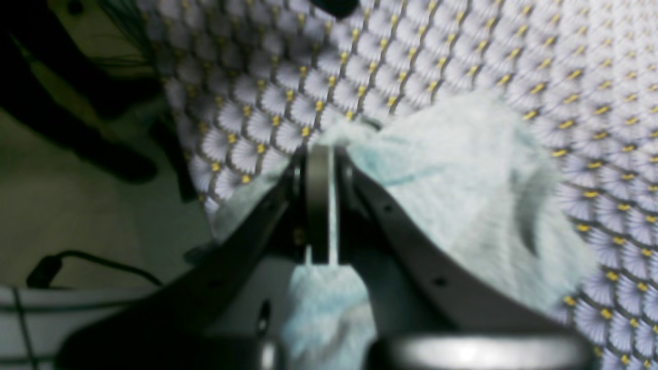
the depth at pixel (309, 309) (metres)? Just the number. 0.189
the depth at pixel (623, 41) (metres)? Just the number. 0.255
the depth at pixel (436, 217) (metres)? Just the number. 0.210
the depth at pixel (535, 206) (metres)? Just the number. 0.210
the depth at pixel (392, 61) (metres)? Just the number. 0.252
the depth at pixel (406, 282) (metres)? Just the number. 0.060
